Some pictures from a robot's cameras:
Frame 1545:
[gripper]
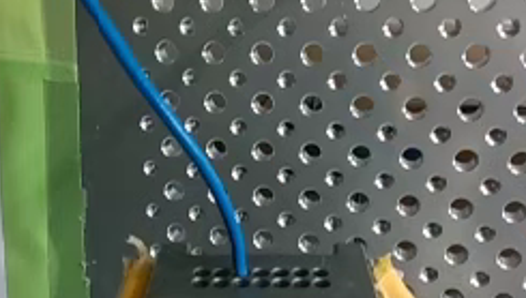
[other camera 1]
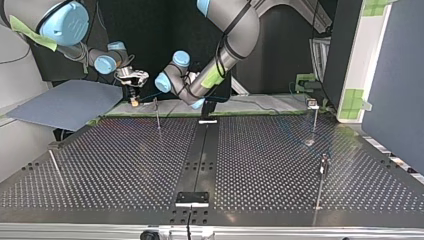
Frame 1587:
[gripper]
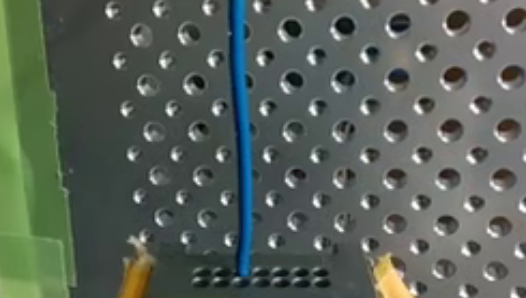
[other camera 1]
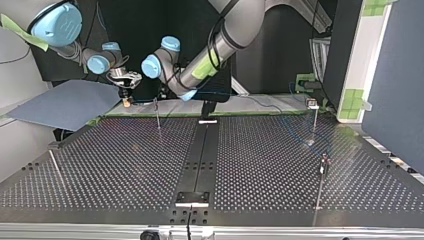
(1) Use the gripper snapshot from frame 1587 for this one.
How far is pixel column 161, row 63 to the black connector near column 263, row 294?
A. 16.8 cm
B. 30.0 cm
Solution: A
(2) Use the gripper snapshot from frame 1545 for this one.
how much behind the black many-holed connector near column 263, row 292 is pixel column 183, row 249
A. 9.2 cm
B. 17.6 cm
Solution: B
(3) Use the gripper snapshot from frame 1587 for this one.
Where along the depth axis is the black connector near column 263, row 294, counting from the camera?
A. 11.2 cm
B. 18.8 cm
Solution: A
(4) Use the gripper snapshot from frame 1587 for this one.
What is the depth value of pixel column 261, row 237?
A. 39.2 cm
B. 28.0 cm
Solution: B
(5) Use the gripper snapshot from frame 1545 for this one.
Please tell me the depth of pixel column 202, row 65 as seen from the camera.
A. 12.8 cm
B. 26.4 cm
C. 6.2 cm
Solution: B
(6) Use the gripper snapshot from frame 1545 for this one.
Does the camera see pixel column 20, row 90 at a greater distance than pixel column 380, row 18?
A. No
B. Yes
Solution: B
